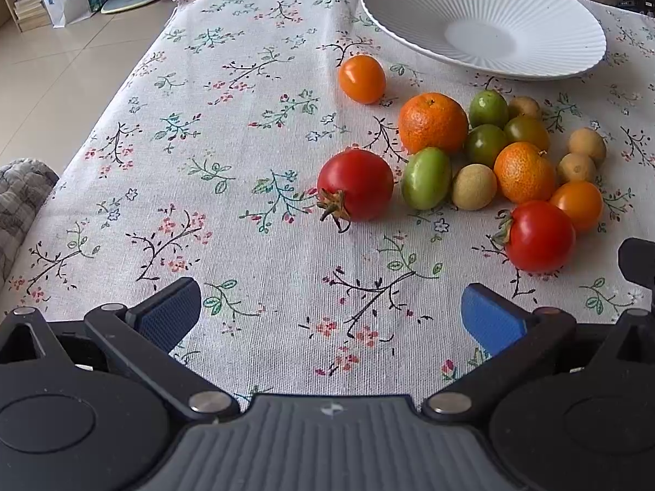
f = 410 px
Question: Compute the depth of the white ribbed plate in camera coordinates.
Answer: Estimated at 32.9 cm.

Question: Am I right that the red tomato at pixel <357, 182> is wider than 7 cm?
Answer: no

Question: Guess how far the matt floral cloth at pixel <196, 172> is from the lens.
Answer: Depth: 24.5 cm.

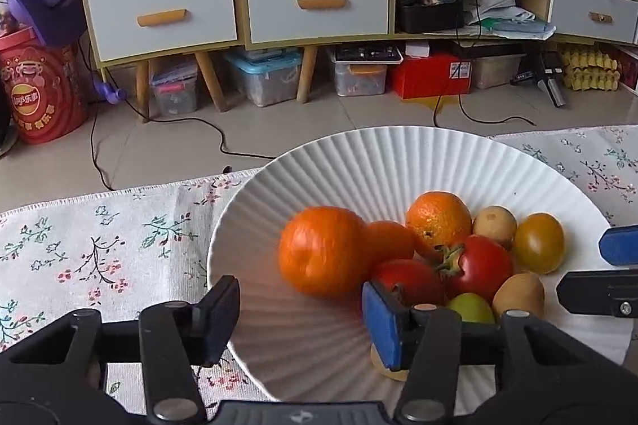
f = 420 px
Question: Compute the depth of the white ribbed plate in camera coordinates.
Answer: Estimated at 15.9 cm.

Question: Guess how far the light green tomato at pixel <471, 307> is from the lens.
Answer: Depth: 15.6 cm.

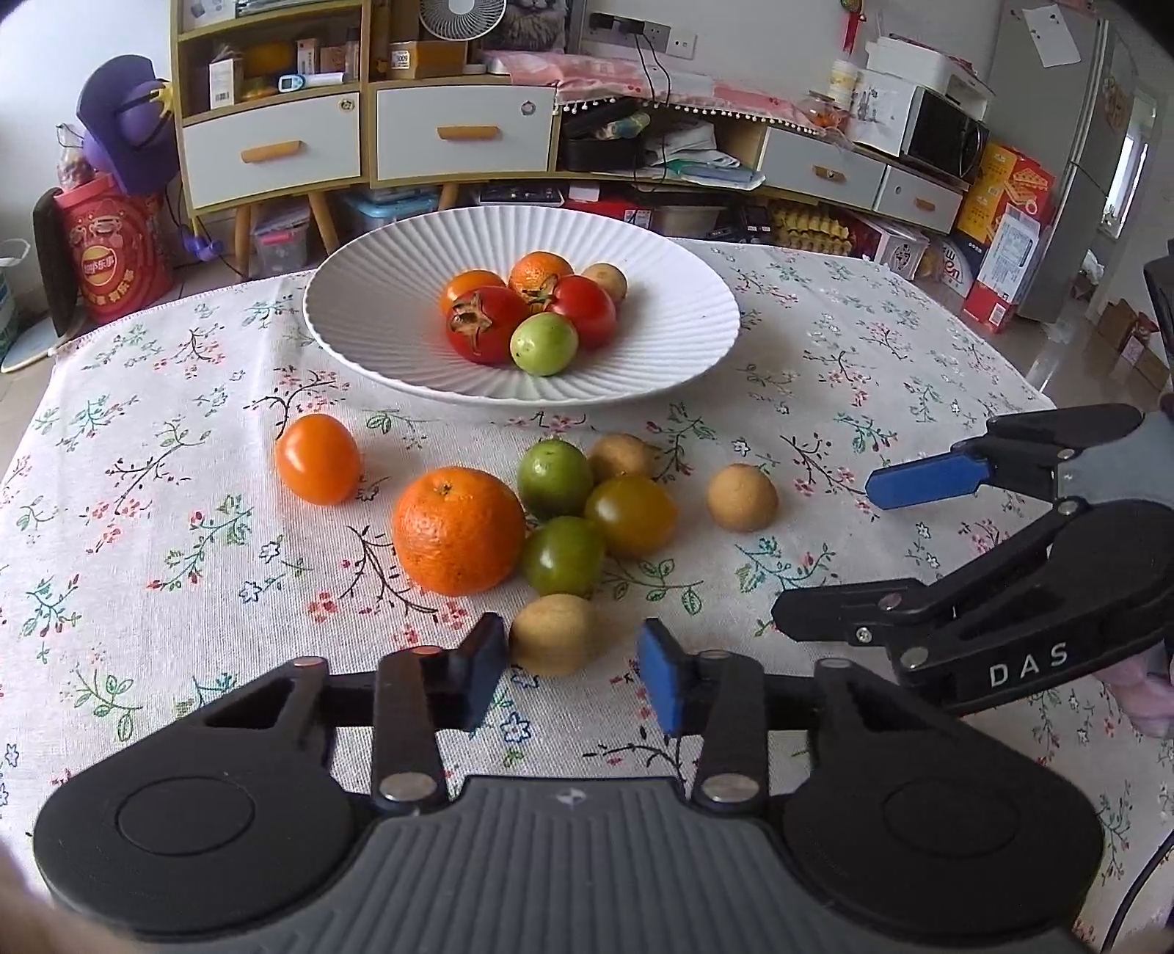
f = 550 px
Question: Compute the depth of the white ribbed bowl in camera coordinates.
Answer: Estimated at 23.4 cm.

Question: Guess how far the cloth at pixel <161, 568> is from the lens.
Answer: Depth: 16.1 cm.

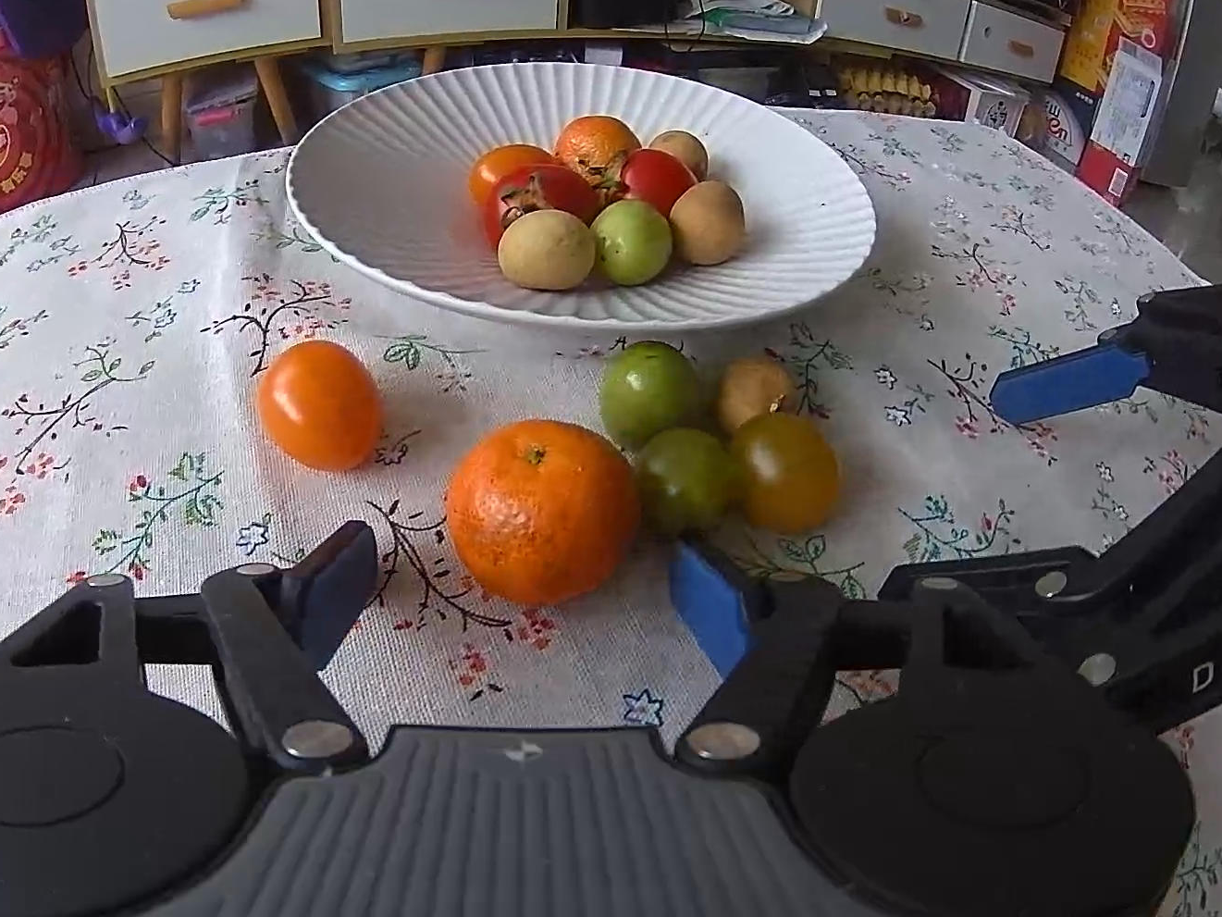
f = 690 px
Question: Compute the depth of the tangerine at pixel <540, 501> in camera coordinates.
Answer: Estimated at 13.3 cm.

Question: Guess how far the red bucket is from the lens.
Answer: Depth: 83.4 cm.

